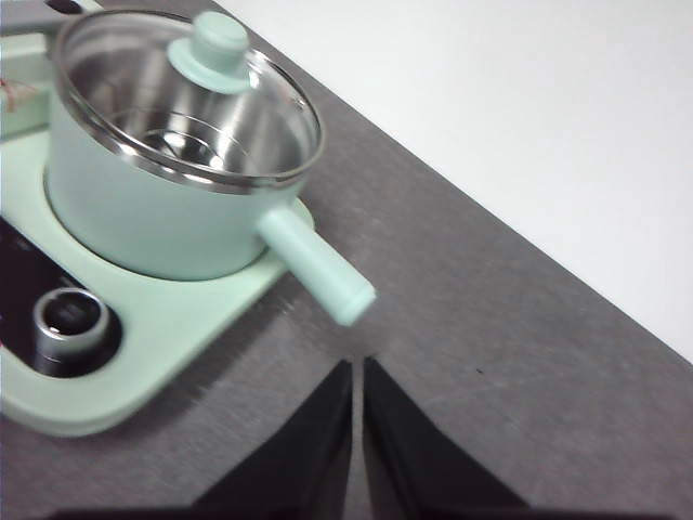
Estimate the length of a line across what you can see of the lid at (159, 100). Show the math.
True size ≈ 15.2 cm
Edges: (60, 97), (310, 105)
Size in the image = √((310 - 60)² + (105 - 97)²) = 250 px
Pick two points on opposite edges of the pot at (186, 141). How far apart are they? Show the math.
True size ≈ 15.0 cm
Edges: (186, 279), (247, 38)
Size in the image = √((247 - 186)² + (279 - 38)²) = 249 px
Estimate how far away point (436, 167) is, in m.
0.718
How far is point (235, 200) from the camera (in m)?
0.273
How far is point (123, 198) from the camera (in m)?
0.264
